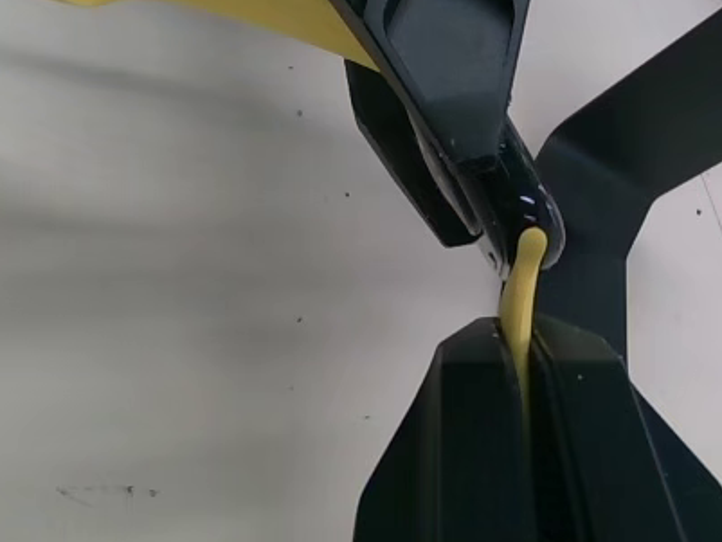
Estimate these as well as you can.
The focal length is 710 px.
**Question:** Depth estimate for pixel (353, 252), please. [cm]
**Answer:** 19.5 centimeters

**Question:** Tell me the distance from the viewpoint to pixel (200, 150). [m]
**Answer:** 0.184 meters

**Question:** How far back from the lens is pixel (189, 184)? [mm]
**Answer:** 179 millimeters

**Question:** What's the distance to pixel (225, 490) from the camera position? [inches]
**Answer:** 6.1 inches

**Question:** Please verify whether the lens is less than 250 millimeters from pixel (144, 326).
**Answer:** yes

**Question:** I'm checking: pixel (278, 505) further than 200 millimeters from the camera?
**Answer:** no

